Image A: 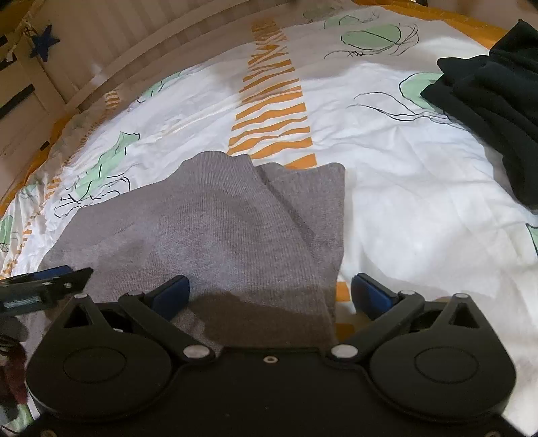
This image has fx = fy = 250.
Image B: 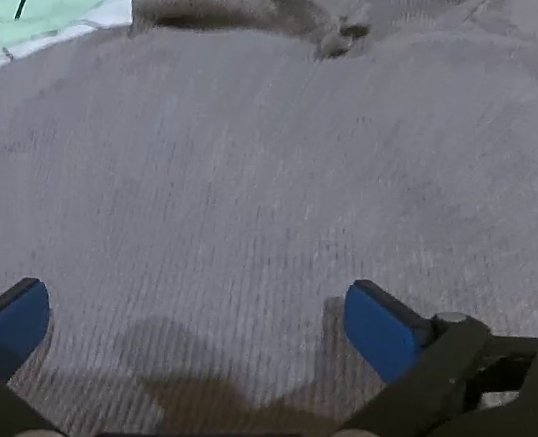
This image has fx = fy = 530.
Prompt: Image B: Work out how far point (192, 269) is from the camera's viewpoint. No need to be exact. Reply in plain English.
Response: The range from the camera to point (192, 269) is 17 cm.

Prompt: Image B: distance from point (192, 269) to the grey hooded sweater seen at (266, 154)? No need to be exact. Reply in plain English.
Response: The distance of point (192, 269) from the grey hooded sweater seen at (266, 154) is about 6 cm.

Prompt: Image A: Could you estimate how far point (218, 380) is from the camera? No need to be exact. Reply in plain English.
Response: The range from the camera to point (218, 380) is 5 cm.

